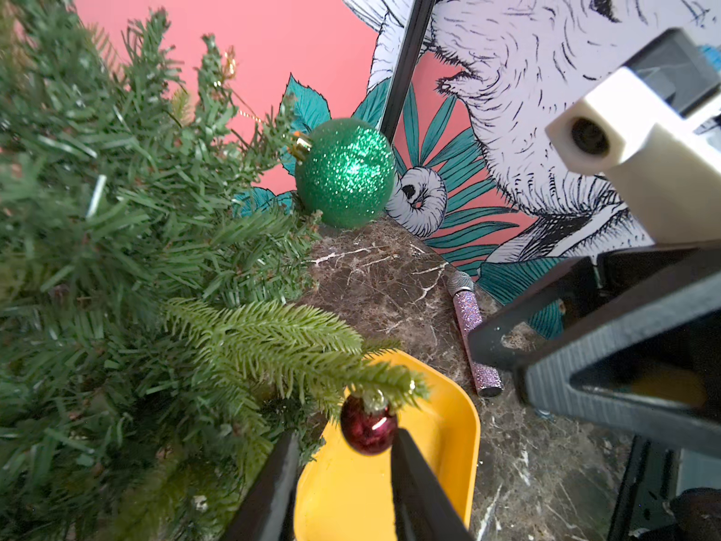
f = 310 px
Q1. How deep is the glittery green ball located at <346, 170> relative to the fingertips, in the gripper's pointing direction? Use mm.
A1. 103 millimeters.

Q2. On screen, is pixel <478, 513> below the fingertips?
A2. Yes.

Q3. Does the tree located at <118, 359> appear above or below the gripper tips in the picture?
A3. Above.

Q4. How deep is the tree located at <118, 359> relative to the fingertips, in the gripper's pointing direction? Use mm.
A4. 58 millimeters.

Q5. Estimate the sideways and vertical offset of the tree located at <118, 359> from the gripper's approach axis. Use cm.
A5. Left 11.3 centimeters and down 2.0 centimeters.

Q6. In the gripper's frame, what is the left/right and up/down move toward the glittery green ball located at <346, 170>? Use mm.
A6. Right 2 millimeters and up 58 millimeters.

